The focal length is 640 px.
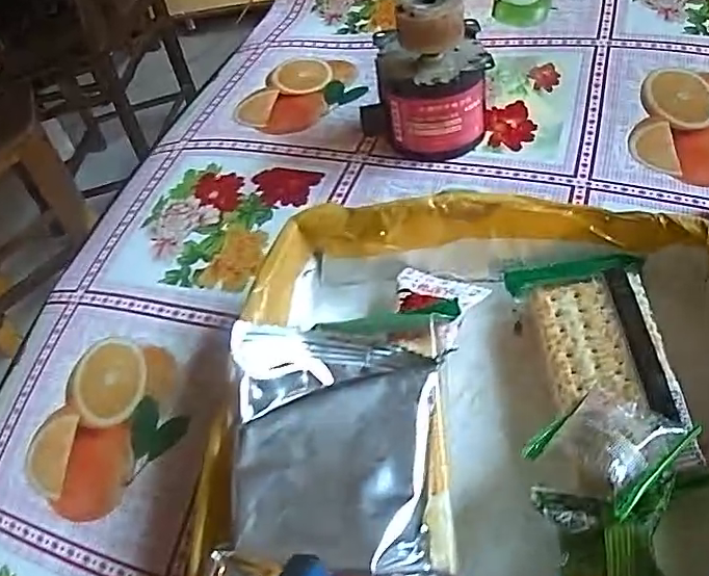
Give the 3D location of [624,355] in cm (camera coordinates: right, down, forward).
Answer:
(9.8, 2.3, 21.8)

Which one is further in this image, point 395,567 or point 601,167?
point 601,167

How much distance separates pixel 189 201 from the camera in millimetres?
349

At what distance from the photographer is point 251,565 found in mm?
164

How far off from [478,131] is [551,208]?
10.0 cm

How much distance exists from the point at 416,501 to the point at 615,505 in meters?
0.059

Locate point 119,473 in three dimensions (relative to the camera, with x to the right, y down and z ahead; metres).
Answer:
(-0.103, 0.072, 0.251)

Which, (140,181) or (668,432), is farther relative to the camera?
(140,181)

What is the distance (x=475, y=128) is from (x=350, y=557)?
0.241 meters

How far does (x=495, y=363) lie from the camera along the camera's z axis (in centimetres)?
24.8

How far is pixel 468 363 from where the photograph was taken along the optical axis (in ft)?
0.822

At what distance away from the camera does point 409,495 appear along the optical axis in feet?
0.559

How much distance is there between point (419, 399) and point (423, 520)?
36mm

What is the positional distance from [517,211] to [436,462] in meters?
0.111

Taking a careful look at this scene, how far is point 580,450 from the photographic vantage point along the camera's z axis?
18.1cm

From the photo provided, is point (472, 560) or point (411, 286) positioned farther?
point (411, 286)

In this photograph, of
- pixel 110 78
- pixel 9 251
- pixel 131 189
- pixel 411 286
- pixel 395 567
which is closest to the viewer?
pixel 395 567

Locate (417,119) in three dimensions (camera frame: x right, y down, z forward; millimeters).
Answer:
(29, -87, 320)

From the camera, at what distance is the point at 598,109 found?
34.0cm

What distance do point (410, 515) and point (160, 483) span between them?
123 millimetres

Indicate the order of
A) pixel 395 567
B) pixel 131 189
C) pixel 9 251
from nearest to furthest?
pixel 395 567, pixel 131 189, pixel 9 251

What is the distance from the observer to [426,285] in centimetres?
25.9

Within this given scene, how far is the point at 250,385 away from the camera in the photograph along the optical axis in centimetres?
19.4
